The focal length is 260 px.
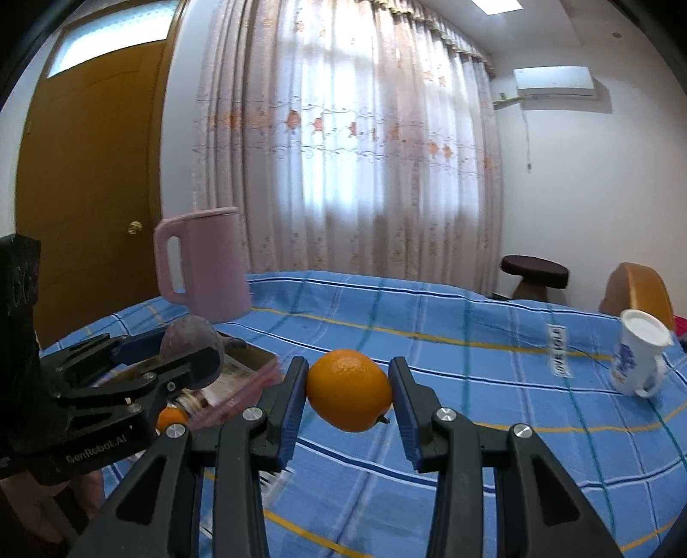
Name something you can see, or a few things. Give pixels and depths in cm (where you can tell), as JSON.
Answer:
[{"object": "blue checked table", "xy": [471, 344], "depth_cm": 35.6}, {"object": "white mug", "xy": [639, 357]}, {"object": "orange", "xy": [348, 389], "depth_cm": 10.1}]

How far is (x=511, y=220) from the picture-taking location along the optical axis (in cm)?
205.9

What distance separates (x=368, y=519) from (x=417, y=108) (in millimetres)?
1817

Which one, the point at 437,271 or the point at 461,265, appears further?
the point at 461,265

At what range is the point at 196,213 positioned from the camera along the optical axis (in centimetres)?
40.3

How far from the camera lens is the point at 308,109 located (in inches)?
40.16

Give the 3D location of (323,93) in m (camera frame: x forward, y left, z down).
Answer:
(1.048, 0.113, -1.025)

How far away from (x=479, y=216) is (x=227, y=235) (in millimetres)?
2022

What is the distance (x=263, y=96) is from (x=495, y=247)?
2178 millimetres

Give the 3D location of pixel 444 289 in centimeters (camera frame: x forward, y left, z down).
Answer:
(42.9, -16.8, -1.1)

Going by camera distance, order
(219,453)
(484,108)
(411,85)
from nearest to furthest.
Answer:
(219,453) < (411,85) < (484,108)

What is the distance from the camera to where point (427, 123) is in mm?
1388

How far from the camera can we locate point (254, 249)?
109.9 centimetres

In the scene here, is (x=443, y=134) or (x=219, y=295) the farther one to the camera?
(x=443, y=134)

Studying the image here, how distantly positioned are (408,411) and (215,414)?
0.638ft

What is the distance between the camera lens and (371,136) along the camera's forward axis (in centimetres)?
124.7

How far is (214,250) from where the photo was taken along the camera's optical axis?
1.425 feet

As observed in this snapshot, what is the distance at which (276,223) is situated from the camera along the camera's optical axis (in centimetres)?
111.3
